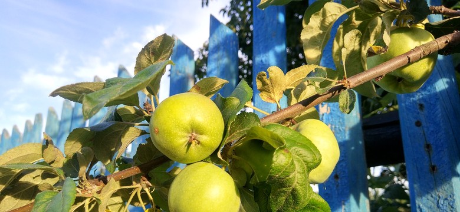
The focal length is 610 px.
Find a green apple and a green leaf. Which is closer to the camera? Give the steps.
Green apple: pixel (187, 127), depth: about 51.6 cm
Green leaf: pixel (122, 89), depth: about 46.3 cm
Depths: 46.3 < 51.6
Closer to the camera: green leaf
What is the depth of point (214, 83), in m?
0.576
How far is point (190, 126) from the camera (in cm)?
51.6
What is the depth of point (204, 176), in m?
0.516
